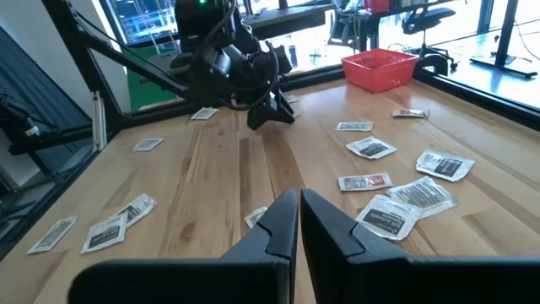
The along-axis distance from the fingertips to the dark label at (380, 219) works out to 5.7in.
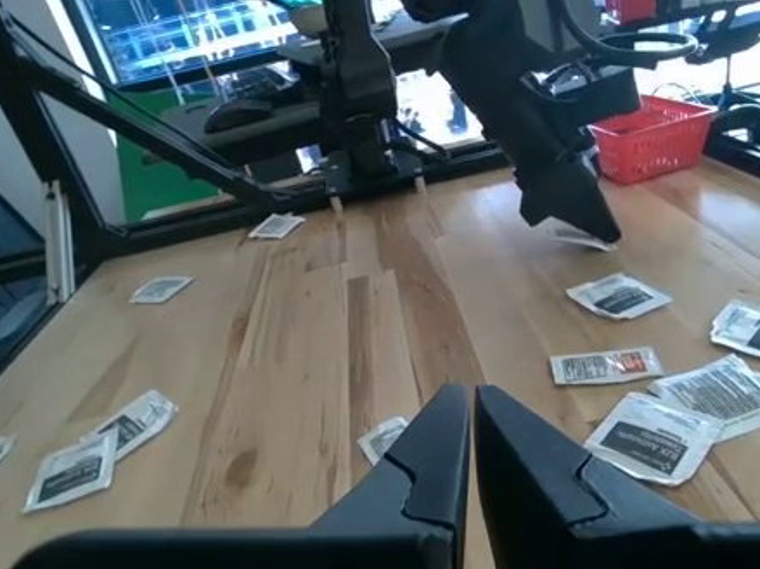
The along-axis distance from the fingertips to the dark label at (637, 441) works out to 5.8in.
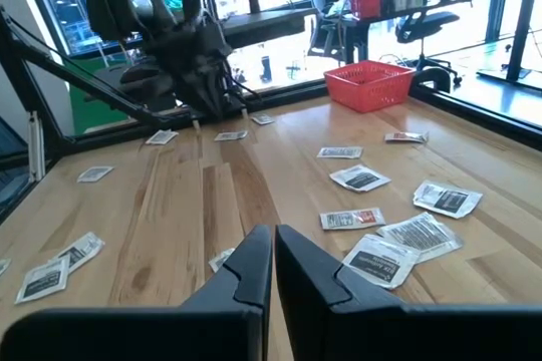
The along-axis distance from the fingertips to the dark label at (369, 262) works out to 5.7in.
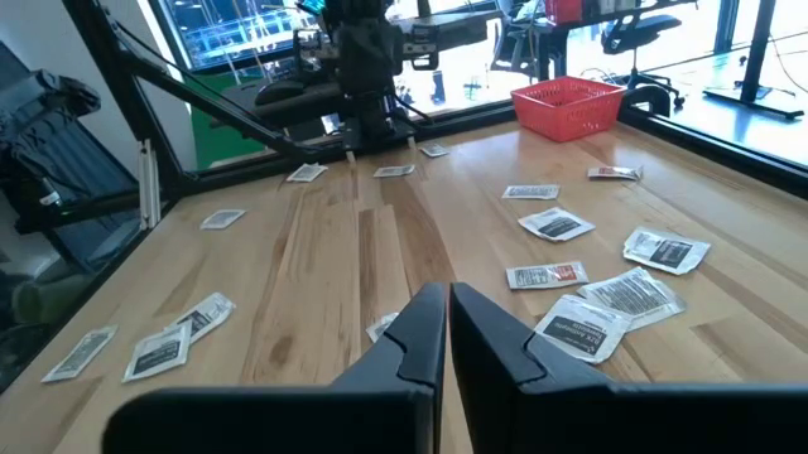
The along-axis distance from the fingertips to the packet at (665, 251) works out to 8.4in.
